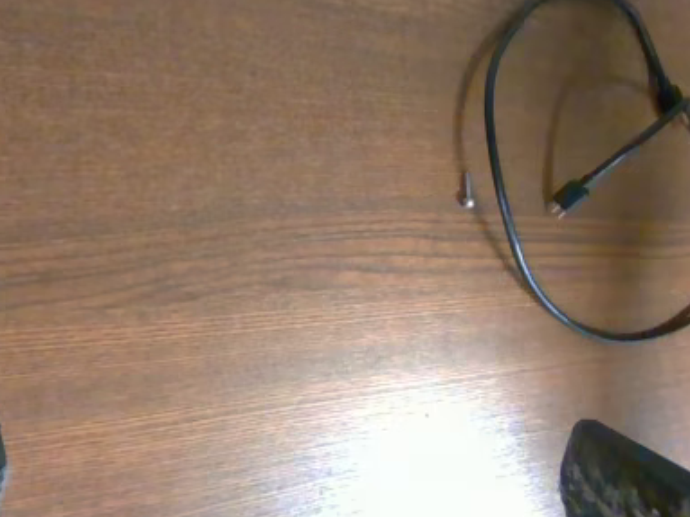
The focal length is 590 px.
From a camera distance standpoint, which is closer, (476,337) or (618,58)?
(476,337)

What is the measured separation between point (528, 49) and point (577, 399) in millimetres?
248

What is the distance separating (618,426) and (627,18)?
1.013ft

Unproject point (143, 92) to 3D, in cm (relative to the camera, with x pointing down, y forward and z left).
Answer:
(-8.5, 28.9, 10.3)

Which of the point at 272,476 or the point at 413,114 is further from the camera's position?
the point at 413,114

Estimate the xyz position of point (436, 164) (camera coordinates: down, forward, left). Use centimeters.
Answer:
(-6.0, 37.5, -5.7)

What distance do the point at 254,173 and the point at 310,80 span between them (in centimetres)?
6.6

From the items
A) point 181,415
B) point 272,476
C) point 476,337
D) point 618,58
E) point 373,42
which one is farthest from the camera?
point 618,58

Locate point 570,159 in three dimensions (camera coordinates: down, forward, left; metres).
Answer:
(-0.071, 0.431, -0.160)

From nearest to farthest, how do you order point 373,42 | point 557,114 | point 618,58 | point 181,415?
point 181,415
point 373,42
point 557,114
point 618,58

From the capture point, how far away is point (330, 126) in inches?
13.37

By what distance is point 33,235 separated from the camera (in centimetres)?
26.5

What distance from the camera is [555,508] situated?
1.382ft

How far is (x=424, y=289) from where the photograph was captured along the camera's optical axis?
1.214ft

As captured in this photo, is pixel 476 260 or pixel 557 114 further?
pixel 557 114

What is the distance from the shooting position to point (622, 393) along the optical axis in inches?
17.85

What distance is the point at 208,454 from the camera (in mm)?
305

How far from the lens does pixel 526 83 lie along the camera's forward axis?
1.352 ft

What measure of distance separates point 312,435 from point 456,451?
0.10m

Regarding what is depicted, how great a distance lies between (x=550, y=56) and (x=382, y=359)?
0.811 feet

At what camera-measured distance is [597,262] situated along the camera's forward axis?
0.44m

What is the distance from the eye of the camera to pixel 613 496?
88mm

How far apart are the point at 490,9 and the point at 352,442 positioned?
11.63 inches
